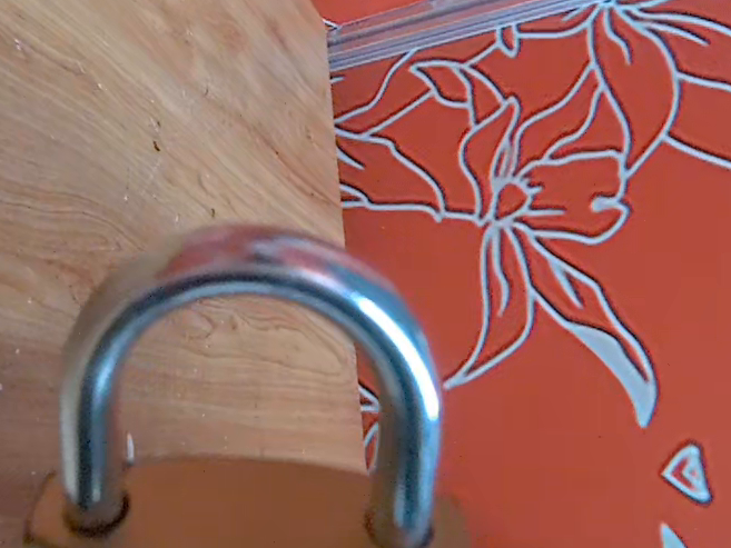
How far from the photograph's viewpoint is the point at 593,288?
74.2 centimetres

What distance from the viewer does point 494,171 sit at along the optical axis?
0.789 m

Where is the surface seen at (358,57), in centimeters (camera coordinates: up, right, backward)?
(23.4, -1.2, -84.4)

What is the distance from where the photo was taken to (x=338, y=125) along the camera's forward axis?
84.2 centimetres

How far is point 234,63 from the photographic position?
505 mm

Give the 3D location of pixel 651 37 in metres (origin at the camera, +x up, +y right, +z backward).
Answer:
(0.221, 0.271, -0.772)

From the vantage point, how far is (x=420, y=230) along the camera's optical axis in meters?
0.795

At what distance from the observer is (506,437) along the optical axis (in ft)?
2.422

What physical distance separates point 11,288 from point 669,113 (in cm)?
65.9

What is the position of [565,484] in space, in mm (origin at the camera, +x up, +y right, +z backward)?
(-165, 165, -718)

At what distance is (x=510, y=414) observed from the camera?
0.741 metres

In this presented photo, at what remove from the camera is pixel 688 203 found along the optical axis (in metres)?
0.736

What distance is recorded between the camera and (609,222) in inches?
29.56

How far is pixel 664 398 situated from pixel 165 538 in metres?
0.689
